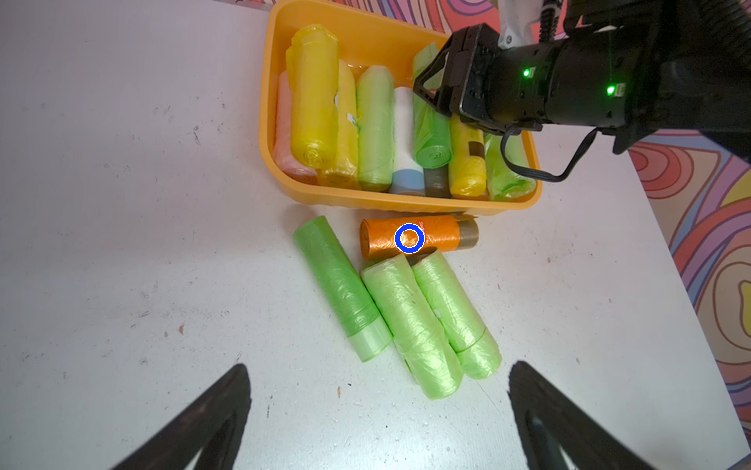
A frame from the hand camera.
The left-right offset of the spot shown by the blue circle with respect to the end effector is 38 mm right.
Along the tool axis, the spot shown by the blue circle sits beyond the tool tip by 204 mm.
